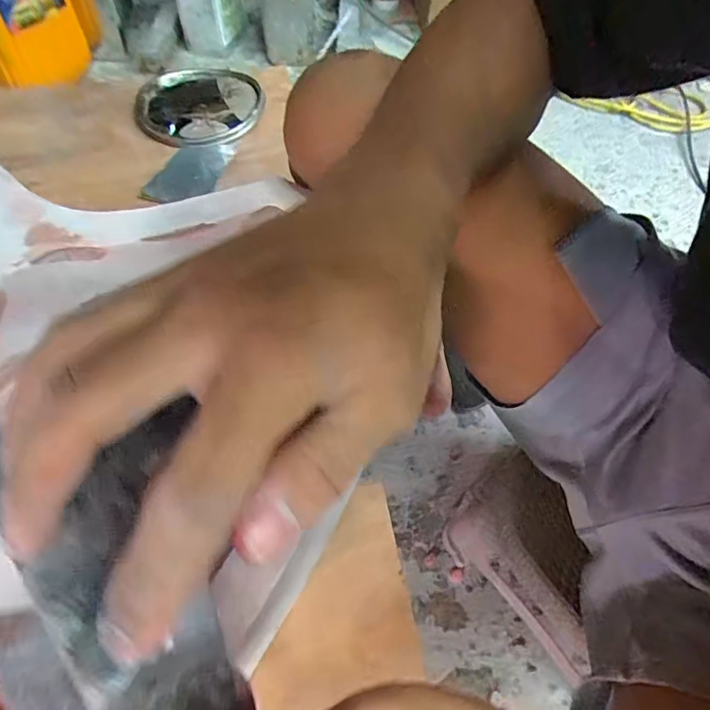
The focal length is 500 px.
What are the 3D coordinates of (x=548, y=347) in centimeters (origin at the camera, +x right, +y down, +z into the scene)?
(14.6, -0.6, 38.1)

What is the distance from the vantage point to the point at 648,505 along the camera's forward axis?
33.4 centimetres

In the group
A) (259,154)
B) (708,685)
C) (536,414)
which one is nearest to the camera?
(708,685)

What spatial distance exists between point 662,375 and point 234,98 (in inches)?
22.31

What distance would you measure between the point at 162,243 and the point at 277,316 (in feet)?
0.801

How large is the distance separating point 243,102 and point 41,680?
0.642 m

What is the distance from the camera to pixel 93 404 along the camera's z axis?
13.2cm

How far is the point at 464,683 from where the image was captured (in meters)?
0.538

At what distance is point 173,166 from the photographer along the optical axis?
0.568m

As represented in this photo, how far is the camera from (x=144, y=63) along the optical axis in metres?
1.204

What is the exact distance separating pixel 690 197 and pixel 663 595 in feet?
2.987

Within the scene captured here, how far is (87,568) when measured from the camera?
0.483 feet

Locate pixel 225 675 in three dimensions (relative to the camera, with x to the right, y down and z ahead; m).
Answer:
(-0.040, 0.099, 0.155)

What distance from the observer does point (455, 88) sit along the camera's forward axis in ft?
0.865

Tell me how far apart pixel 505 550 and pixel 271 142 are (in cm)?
52.5

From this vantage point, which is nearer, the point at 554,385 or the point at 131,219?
the point at 131,219

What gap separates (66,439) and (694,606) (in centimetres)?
37.0

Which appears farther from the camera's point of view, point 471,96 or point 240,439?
point 471,96

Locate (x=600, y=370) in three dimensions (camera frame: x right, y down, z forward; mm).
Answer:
(183, 12, 377)

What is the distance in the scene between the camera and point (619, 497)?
0.358m

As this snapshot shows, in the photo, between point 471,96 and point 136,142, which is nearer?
point 471,96

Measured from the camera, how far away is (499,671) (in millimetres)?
551

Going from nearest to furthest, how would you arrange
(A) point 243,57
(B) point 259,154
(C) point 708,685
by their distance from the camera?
1. (C) point 708,685
2. (B) point 259,154
3. (A) point 243,57
